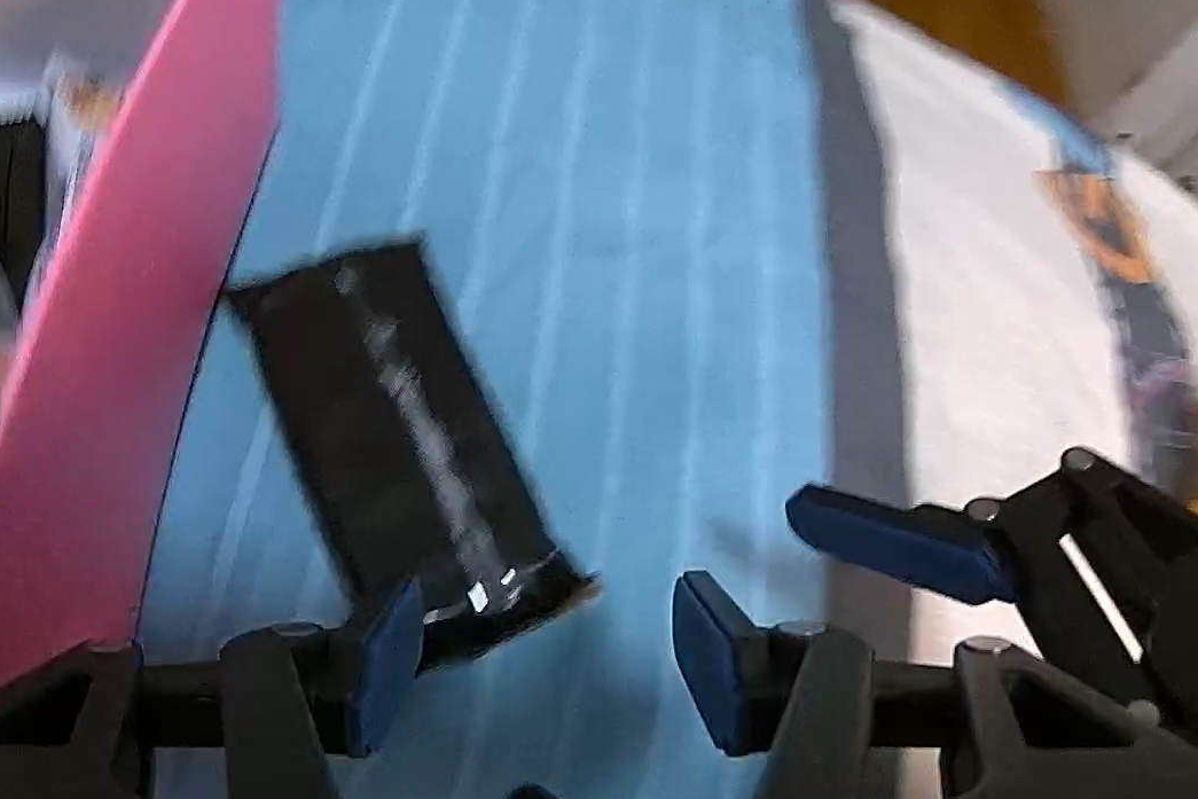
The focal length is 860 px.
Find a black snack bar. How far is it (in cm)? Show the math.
Pixel: (410, 476)
Edge pixels: (309, 496), (489, 402)
Span in the image = √((489 − 309)² + (496 − 402)²) = 203 px
Real span ≈ 5.0 cm
Depth = focal length × real span / span in the image = 860 × 5.0 / 203 = 21.2 cm
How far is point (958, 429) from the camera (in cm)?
27.4
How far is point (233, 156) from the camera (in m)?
0.210
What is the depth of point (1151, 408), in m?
0.304
